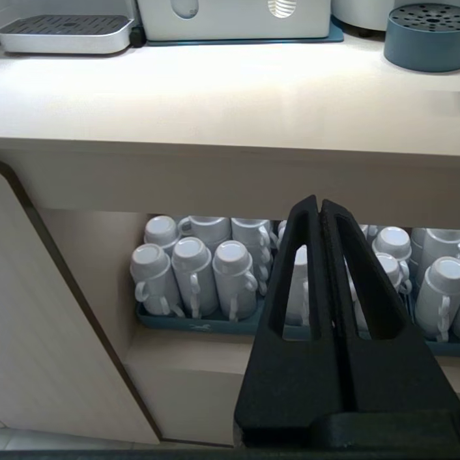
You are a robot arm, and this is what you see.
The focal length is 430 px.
What's the distance to the white cup at <150, 268> from the camera position?
(A) 290.5 centimeters (B) 572.6 centimeters (C) 74.7 centimeters (D) 147.3 centimeters
(C)

How much is the width of the white cup at <150, 268>?
(A) 13.6 centimeters (B) 7.0 centimeters
(B)

